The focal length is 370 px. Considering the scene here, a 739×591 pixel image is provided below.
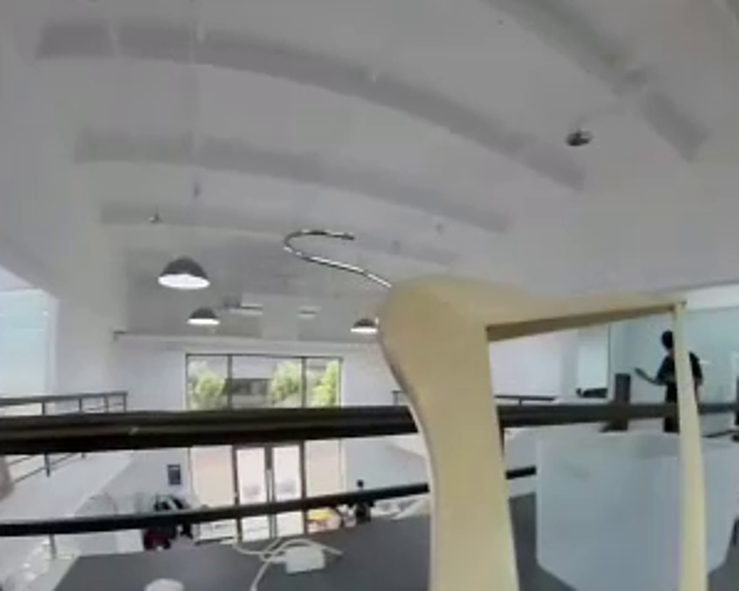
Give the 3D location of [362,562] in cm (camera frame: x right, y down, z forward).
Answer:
(-3.6, 48.2, 57.6)

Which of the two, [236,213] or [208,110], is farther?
[236,213]

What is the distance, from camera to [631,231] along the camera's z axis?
377.5cm

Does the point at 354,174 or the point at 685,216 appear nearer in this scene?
the point at 685,216

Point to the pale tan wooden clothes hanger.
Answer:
(465, 579)

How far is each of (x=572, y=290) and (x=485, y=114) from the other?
236.7 cm

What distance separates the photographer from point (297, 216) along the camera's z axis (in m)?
5.624

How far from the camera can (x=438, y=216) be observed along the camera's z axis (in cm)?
551.9

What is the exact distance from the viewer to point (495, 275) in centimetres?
591.1

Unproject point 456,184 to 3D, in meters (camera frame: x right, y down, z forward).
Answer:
(1.045, -1.449, 4.834)

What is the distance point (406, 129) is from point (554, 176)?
6.111 feet

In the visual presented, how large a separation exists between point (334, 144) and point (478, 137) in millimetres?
1531

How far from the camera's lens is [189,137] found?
4144mm

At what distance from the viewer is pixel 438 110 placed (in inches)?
147.37

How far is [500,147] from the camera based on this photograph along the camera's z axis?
4086mm

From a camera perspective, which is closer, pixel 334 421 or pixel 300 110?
pixel 334 421

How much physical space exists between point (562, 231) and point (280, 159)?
3.617 metres

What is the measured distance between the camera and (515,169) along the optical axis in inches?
172.70
